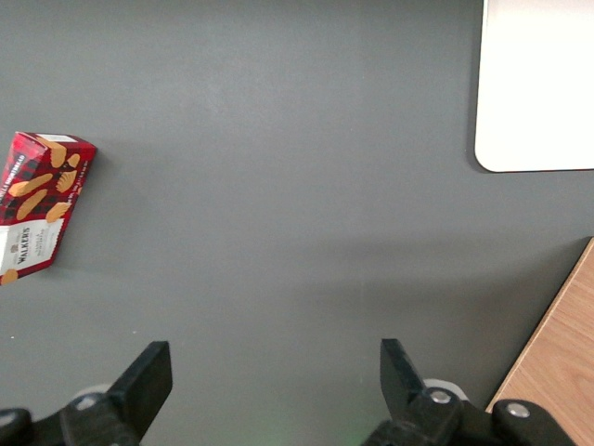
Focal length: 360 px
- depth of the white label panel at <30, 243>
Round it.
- 52 cm.
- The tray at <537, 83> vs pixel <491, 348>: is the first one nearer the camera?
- Yes.
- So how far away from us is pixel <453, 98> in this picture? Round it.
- 51 cm.
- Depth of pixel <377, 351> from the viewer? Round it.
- 59 cm.
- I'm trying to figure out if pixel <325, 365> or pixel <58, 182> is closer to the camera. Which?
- Pixel <58, 182>.
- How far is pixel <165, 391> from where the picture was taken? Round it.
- 14 cm.
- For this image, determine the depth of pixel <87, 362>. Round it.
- 61 cm.
